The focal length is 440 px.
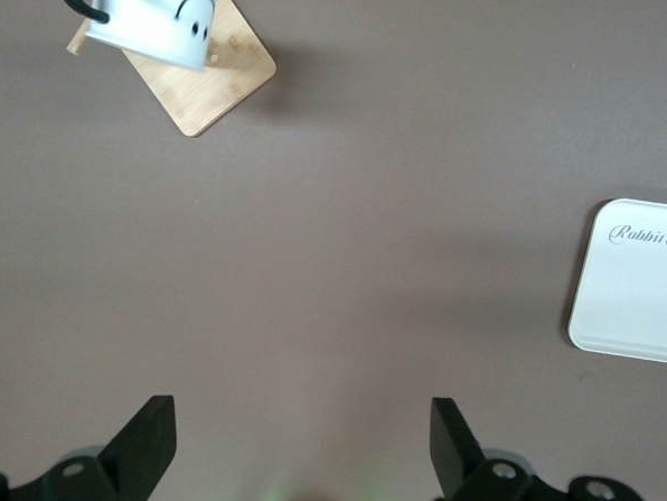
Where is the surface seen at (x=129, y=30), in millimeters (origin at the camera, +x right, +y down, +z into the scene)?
(-149, -160, 315)

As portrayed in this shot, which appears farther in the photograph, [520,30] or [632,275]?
[632,275]

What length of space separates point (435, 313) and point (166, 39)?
48.8 centimetres

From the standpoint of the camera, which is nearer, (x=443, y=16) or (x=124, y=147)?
(x=443, y=16)

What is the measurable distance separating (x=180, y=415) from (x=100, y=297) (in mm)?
226

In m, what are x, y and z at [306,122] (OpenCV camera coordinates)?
(-0.038, -0.177, 0.606)

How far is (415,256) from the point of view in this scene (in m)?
0.628

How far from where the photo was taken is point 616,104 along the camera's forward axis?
0.580m

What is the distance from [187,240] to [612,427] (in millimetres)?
702

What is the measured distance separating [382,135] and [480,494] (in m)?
0.552

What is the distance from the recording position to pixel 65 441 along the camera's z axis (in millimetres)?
709

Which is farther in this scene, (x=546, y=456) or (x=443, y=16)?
(x=546, y=456)

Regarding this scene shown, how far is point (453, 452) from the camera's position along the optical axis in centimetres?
12.0

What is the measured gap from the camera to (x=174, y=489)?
2.339 feet

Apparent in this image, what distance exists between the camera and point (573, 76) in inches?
22.72

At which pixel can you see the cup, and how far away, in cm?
[153, 17], 31.5 cm

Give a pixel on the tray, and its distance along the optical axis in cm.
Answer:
(640, 279), 61.2 cm

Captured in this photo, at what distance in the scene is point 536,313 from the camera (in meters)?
0.631

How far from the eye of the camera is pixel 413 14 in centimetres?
57.5
